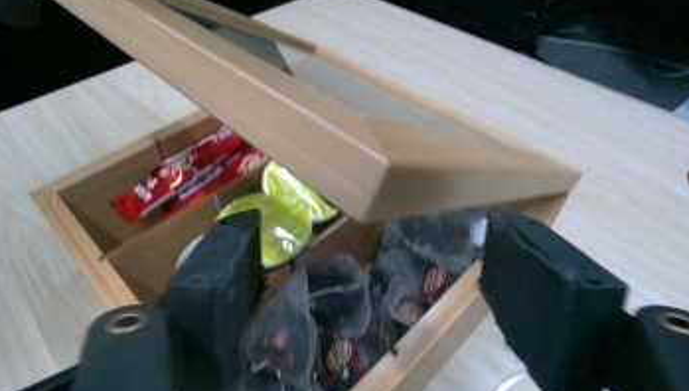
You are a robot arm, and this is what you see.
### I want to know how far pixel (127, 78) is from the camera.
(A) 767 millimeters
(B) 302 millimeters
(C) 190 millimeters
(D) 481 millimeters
D

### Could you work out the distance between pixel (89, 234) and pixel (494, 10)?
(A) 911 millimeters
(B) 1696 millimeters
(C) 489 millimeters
B

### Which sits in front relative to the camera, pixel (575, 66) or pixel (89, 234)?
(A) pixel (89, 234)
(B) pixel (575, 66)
A

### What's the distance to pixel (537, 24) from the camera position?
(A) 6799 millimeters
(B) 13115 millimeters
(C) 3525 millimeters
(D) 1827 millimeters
D

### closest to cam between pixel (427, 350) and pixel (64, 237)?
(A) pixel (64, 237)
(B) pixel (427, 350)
B

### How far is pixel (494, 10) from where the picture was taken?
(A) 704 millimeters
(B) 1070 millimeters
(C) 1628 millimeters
C

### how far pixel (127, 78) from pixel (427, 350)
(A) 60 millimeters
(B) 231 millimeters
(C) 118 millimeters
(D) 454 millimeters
D

